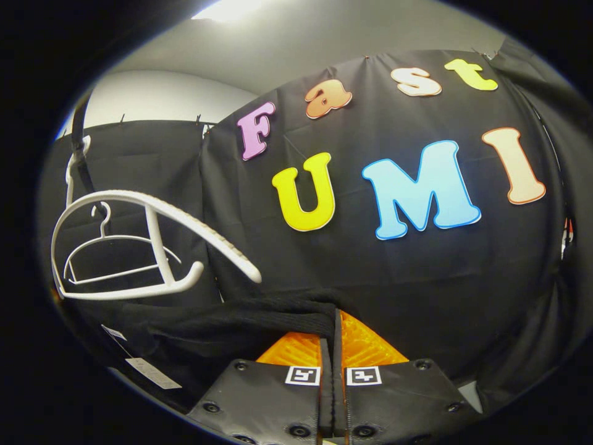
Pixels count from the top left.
The estimated depth of point (457, 209) from the camera is 437 mm.
The image puts point (217, 101) at a depth of 1938 mm.
Point (233, 234) sits 956 mm from the camera.
When point (359, 151) and point (309, 191) are compared by distance to the camera, the closer is point (359, 151).
